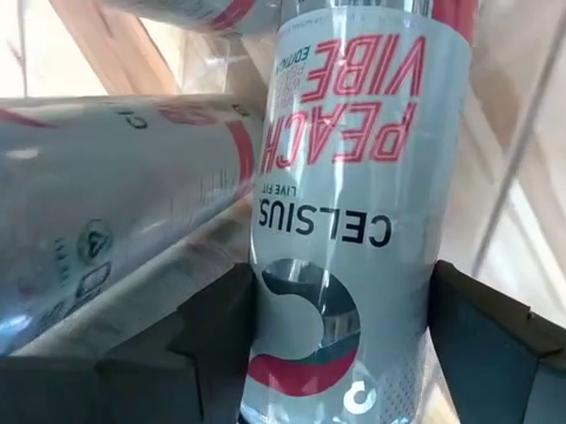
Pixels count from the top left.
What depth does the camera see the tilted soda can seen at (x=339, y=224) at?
about 8.3 centimeters
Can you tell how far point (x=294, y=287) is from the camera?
about 8.6 centimeters
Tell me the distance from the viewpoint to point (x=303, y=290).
about 8.4 centimeters
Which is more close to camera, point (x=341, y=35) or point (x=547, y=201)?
point (x=341, y=35)
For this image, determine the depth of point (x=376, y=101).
about 8.2 centimeters
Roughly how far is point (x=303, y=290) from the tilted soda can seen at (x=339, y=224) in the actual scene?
about 1.7 centimeters
